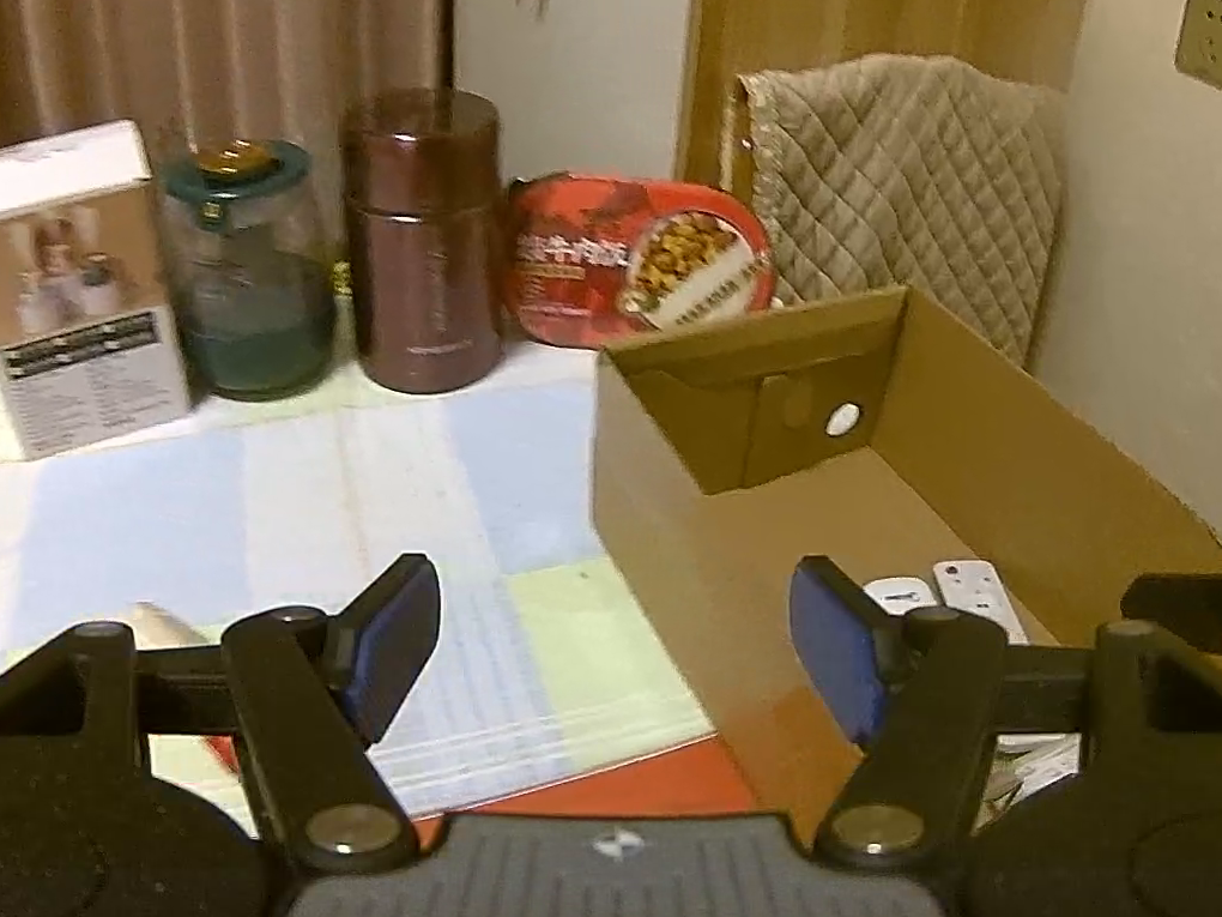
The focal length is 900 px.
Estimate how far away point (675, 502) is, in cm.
39.7
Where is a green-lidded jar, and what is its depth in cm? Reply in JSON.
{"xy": [252, 277], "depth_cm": 55.5}
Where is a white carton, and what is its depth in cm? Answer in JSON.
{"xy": [66, 301], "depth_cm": 48.7}
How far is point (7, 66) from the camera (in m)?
1.115
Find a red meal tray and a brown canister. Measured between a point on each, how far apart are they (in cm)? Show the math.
Red meal tray: pixel (641, 259), depth ≈ 65.9 cm
Brown canister: pixel (425, 247), depth ≈ 57.3 cm
Gap in the image plane ≈ 14.3 cm
Depth gap = 65.9 − 57.3 = 8.6 cm
Straight-line distance = √(gap in the image plane² + depth gap²) = √(14.3² + 8.6²) = 16.7 cm
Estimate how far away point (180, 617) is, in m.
0.438
